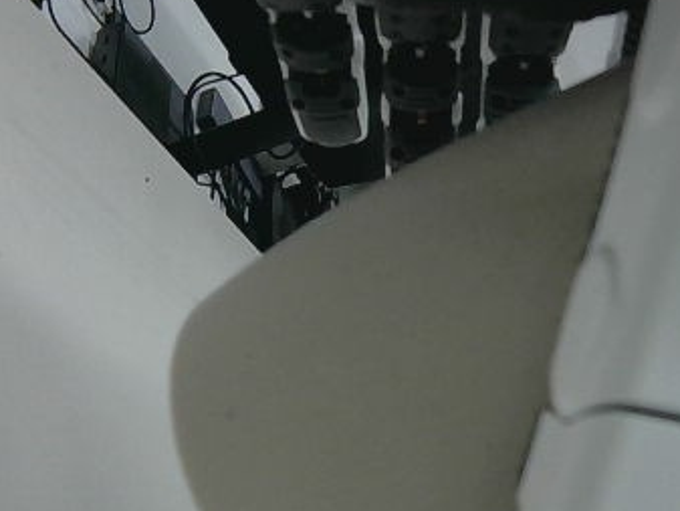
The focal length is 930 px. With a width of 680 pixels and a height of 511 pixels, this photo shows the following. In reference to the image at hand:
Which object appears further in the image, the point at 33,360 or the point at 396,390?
the point at 33,360

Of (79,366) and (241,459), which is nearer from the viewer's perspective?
(241,459)

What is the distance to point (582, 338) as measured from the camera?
0.276 ft

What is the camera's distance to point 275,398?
4.93 inches

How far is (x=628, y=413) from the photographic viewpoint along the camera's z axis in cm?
8.0

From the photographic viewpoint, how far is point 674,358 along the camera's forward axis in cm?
7.8

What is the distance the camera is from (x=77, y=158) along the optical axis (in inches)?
25.19

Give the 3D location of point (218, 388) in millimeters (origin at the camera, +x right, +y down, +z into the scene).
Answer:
(-16, 18, 129)

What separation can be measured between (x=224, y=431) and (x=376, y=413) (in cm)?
2.3

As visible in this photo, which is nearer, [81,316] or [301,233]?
[301,233]

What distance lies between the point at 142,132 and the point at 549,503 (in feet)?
2.274

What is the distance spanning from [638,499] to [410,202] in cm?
4.9

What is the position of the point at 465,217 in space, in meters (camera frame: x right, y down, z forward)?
(0.015, -0.005, 0.113)

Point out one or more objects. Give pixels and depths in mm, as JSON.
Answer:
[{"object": "tan cup", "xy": [398, 366], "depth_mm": 117}]

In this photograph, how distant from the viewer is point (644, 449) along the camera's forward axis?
0.264 ft

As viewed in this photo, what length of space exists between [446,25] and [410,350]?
0.056m

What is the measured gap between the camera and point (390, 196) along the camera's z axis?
0.393 feet

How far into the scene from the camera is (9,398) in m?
0.496
